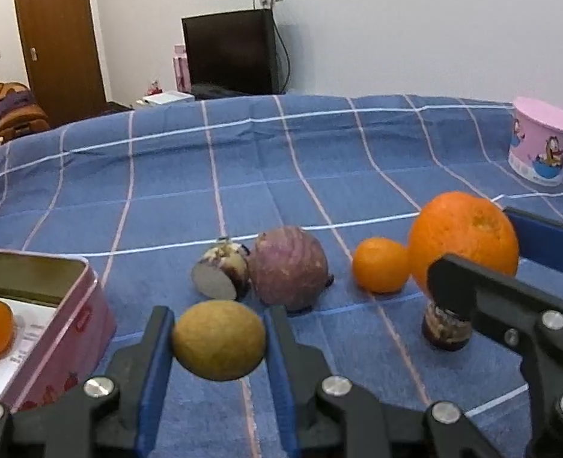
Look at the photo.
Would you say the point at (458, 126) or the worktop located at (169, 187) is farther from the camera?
The point at (458, 126).
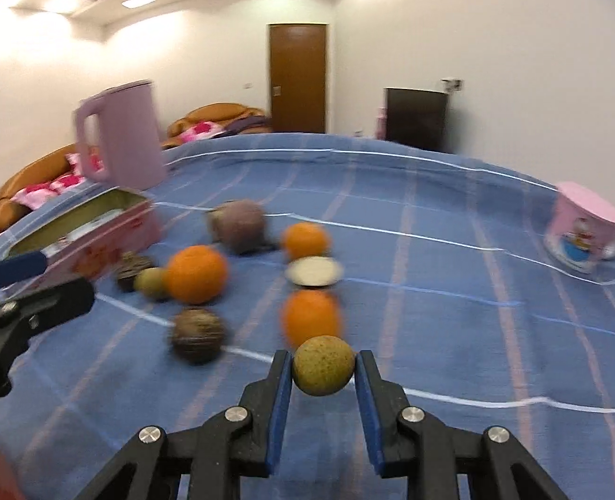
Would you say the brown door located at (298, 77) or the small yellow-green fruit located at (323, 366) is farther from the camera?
The brown door.
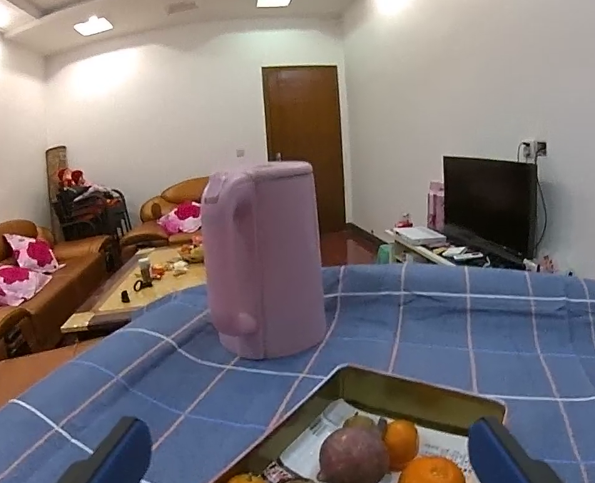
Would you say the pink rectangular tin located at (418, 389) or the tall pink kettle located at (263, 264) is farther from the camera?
The tall pink kettle.
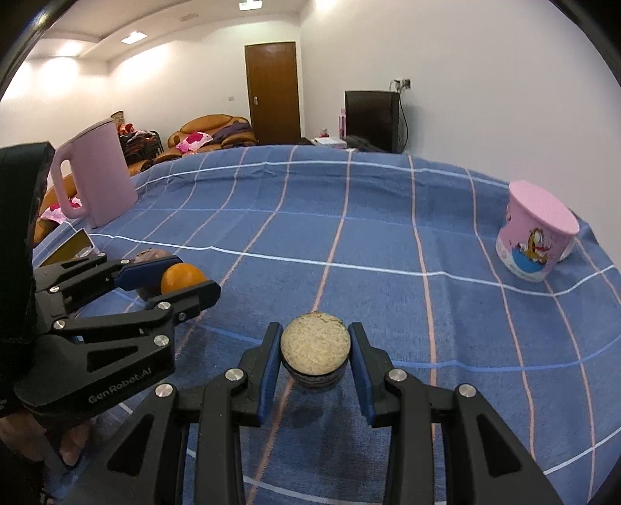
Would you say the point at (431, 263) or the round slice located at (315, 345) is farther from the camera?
The point at (431, 263).
